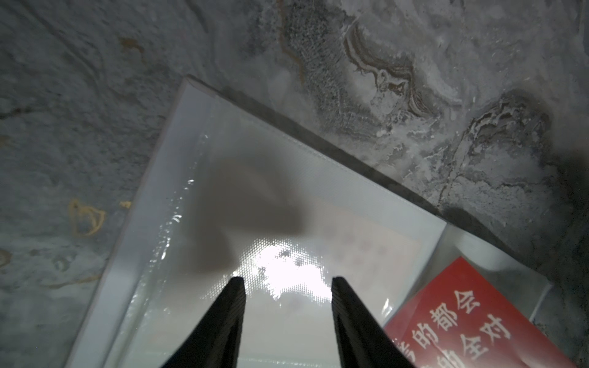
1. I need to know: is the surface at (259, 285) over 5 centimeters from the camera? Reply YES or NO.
YES
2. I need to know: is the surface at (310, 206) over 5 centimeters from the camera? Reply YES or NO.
YES
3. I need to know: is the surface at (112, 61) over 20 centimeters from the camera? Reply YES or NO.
NO
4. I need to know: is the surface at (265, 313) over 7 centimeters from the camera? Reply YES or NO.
YES
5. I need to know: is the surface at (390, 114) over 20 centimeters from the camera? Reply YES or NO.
NO
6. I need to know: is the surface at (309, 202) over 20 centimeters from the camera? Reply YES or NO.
NO
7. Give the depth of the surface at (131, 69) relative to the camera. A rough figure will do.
Approximately 9 centimeters
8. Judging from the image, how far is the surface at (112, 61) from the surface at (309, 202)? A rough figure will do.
Approximately 11 centimeters
